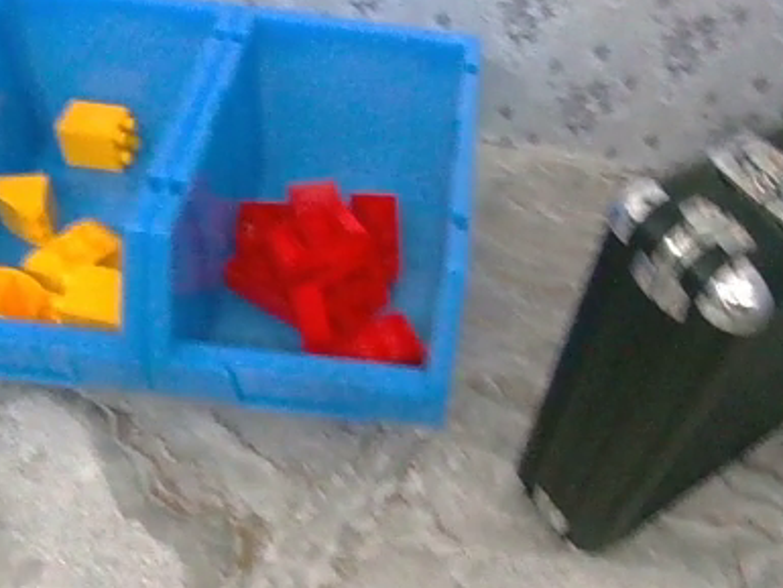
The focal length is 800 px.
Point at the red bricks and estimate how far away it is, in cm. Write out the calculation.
Position in the image: (318, 271)
Edge pixels: (229, 259), (397, 275)
Span in the image = √((397 - 229)² + (275 - 259)²) = 169 px
Actual span ≈ 10.2 cm
Depth = focal length × actual span / span in the image = 800 × 10.2 / 169 = 48.3 cm
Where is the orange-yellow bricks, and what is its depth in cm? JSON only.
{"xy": [45, 251], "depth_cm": 46.8}
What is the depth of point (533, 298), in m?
0.52
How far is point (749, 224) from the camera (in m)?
0.26
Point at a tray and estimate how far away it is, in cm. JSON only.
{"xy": [342, 383], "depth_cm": 39.8}
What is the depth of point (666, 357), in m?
0.27
